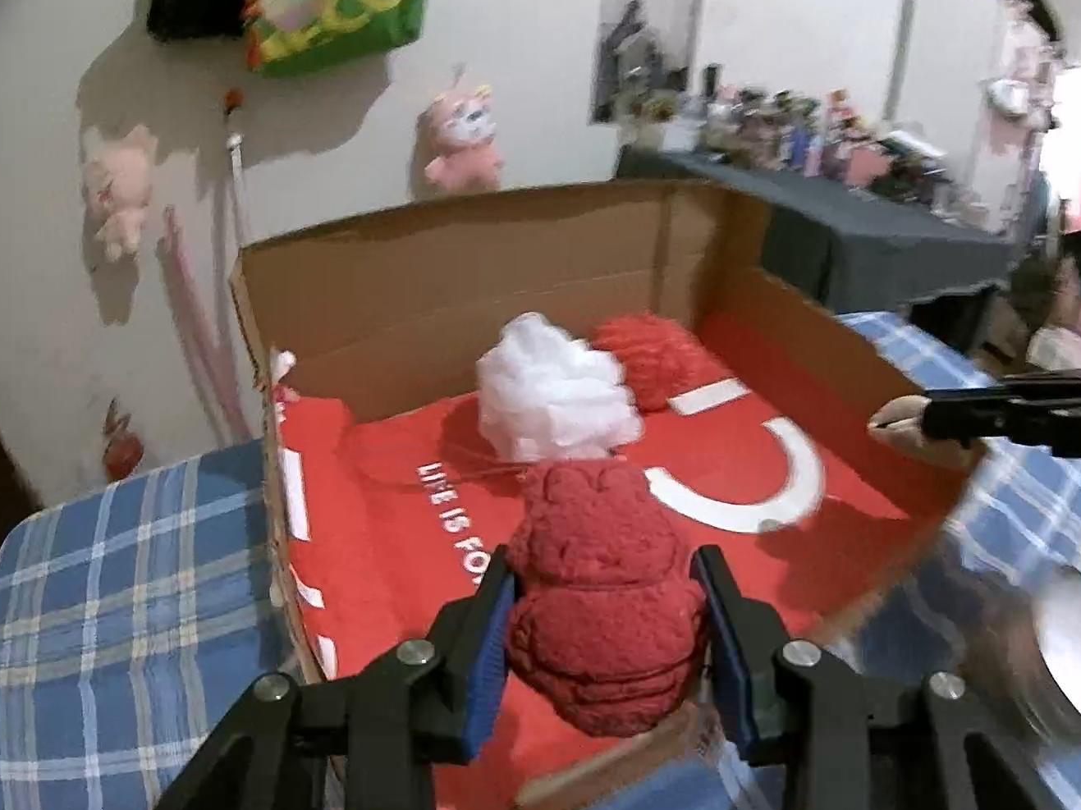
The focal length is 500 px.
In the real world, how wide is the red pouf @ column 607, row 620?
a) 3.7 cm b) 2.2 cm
a
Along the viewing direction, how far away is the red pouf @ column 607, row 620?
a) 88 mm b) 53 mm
a
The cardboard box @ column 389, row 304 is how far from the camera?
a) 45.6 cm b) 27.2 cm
b
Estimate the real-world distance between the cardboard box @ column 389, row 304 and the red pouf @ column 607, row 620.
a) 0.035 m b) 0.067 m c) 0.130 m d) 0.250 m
d
